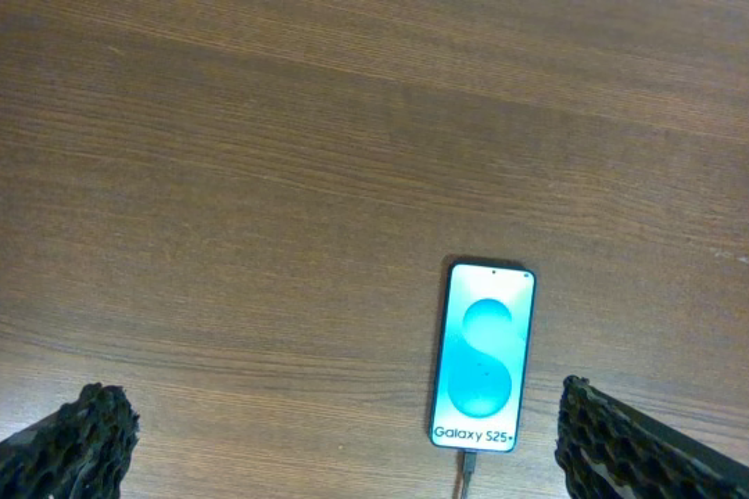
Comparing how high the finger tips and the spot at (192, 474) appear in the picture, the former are higher.
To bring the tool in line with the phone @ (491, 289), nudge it right.
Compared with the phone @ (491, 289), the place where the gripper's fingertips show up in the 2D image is lower.
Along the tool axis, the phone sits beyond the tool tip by 26 centimeters.
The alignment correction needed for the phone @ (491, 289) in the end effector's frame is 12 centimeters to the right and 12 centimeters down.
